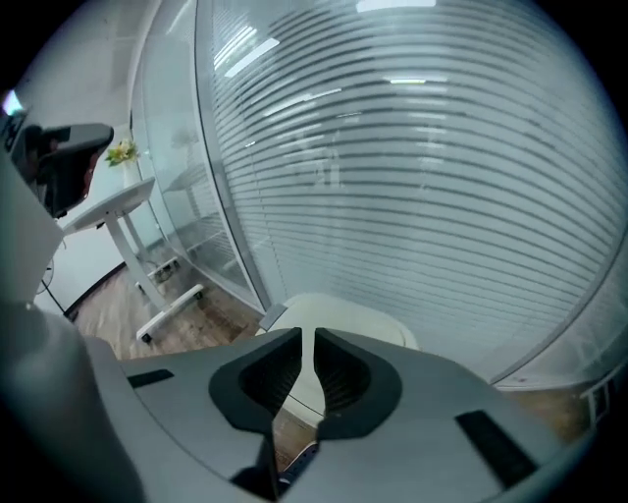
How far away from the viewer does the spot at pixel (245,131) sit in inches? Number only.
11

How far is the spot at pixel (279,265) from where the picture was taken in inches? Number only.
20

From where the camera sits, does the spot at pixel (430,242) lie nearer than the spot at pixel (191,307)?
yes

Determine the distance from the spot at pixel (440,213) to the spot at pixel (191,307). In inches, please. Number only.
48

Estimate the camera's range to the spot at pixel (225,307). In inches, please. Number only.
30

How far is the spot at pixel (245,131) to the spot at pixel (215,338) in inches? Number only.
34

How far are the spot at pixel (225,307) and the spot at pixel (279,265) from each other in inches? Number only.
22

